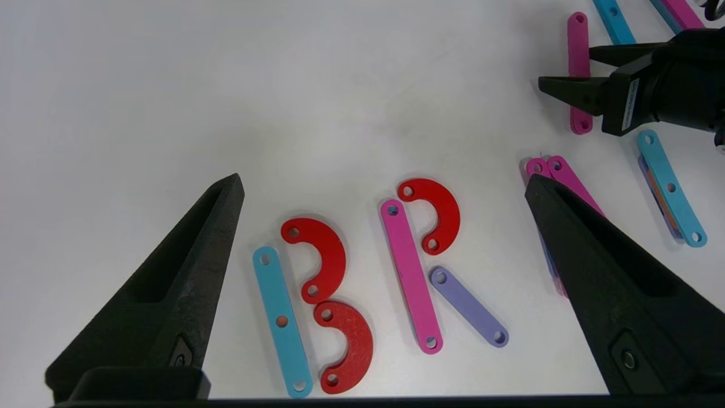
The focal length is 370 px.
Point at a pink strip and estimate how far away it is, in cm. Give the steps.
Location: (401, 242)
Opposite edges: (389, 200), (434, 353)
Size in pixels = sqrt((434 - 389)^2 + (353 - 200)^2) = 159 px
Actual size: about 13.1 cm
Distance = focal length * actual size / size in pixels = 370 * 13.1 / 159 = 30.5 cm
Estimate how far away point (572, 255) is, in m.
0.10
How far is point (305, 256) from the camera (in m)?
0.31
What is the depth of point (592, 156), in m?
0.35
